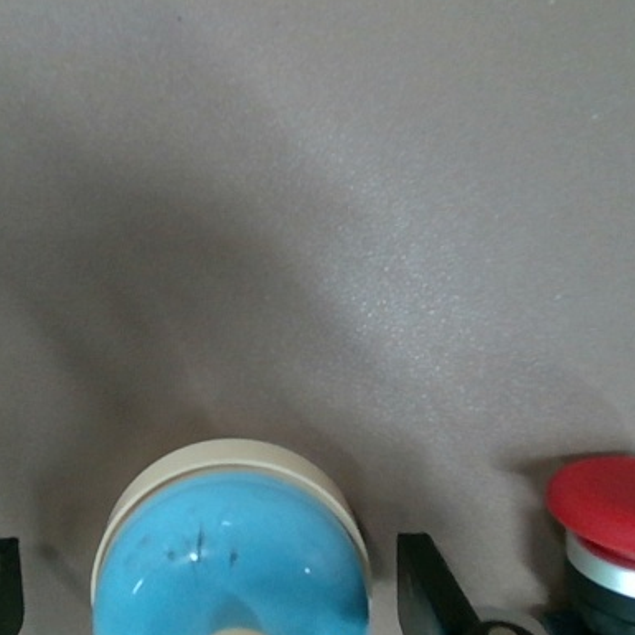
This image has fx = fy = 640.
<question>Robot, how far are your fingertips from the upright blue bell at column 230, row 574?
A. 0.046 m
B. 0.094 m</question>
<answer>A</answer>
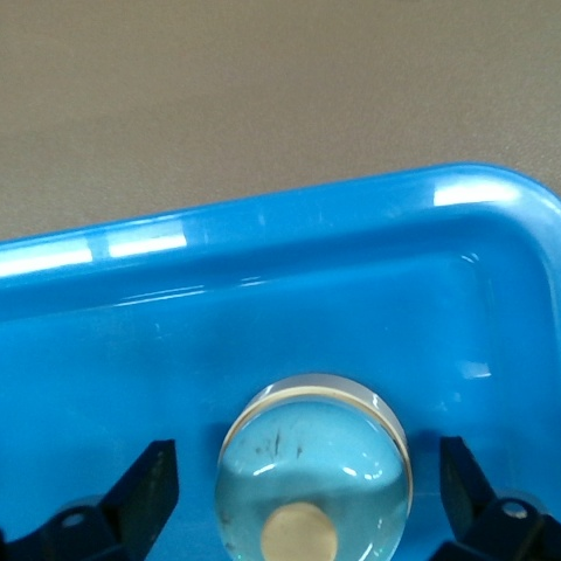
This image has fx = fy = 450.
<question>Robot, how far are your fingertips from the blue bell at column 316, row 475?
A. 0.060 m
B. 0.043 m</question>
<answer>B</answer>
